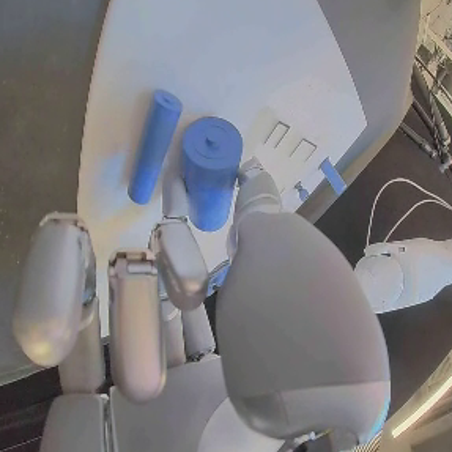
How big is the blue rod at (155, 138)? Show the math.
Actual span ≈ 5.0 cm
Edges: (134, 202), (171, 93)
Span in the image = √((171 - 134)² + (202 - 93)²) = 115 px
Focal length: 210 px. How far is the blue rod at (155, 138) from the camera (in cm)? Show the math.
Depth = focal length × actual span / span in the image = 210 × 5.0 / 115 = 9.1 cm
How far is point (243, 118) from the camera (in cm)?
13.3
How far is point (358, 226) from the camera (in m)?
0.696
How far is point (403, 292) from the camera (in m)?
0.317
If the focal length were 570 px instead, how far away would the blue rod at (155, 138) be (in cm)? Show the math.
Depth = focal length × actual span / span in the image = 570 × 5.0 / 115 = 24.8 cm
